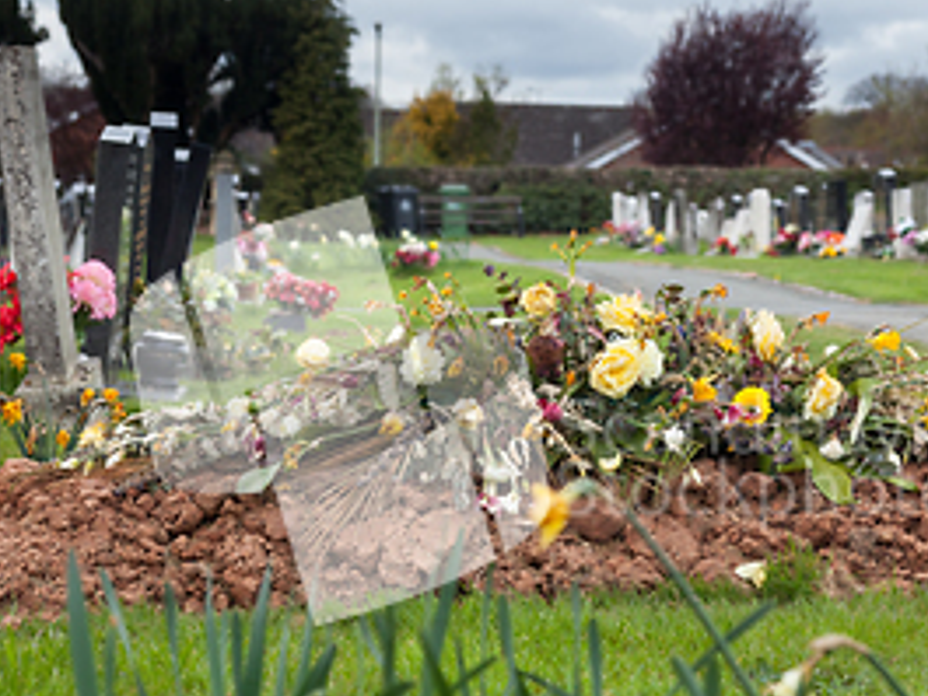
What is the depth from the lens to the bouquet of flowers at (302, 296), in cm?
692.2
